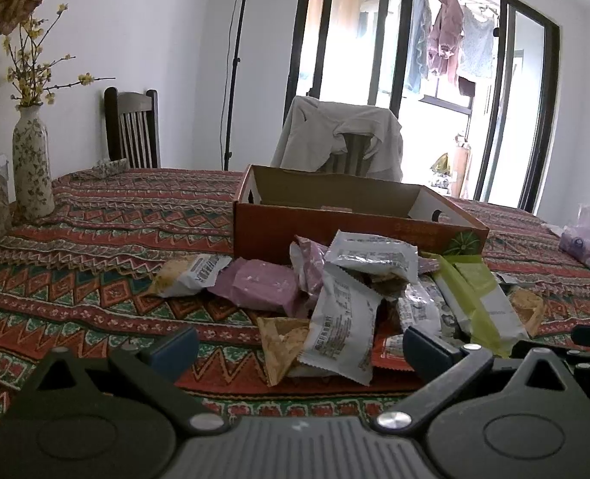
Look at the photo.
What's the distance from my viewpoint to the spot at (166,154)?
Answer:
Approximately 1.48 m.
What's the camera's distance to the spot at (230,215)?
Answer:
0.50 m from the camera.
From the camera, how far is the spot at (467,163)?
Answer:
I'd say 3.67 m.
